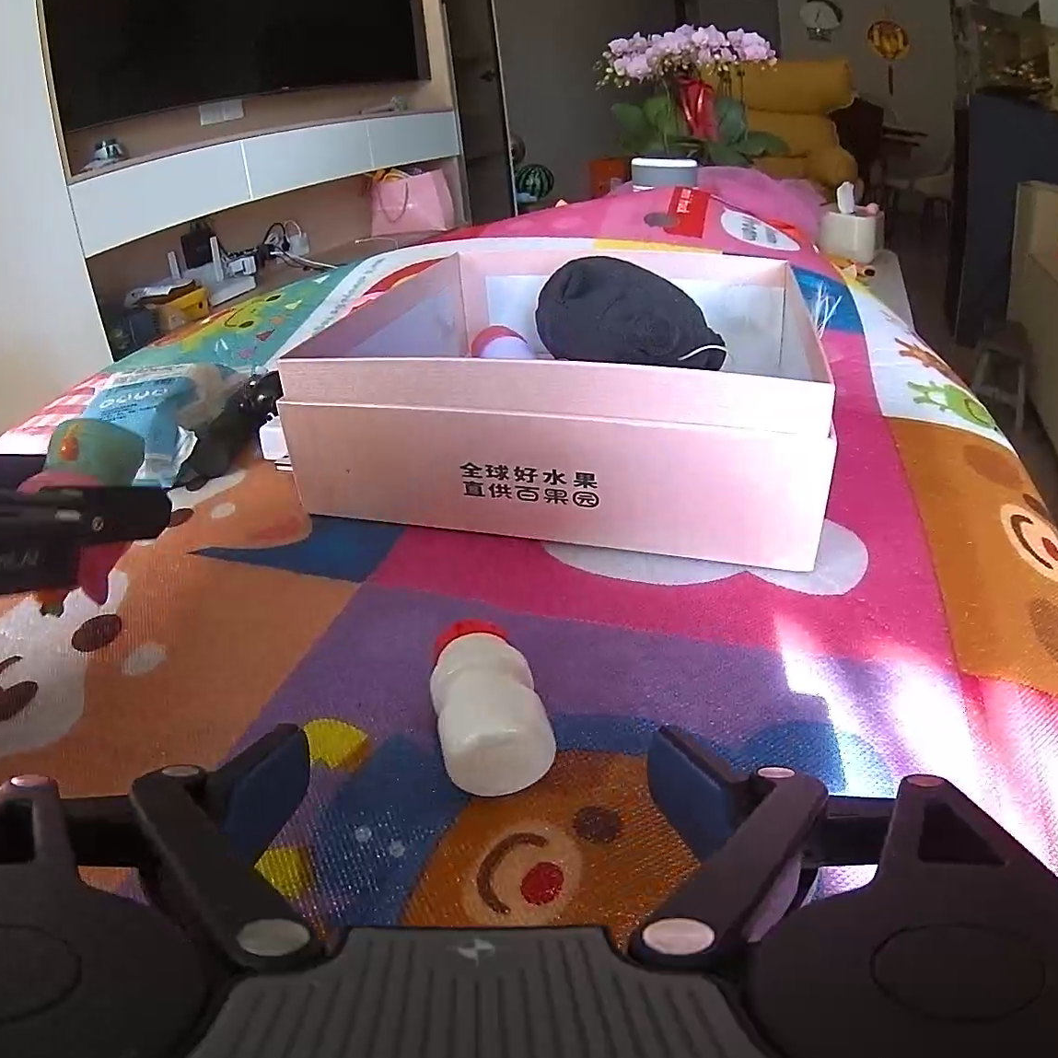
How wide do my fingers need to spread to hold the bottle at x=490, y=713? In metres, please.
0.025 metres
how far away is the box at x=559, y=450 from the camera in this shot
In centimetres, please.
22.0 centimetres
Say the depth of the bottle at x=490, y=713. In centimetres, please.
15.2 centimetres
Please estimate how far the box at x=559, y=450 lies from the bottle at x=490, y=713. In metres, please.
0.101 metres
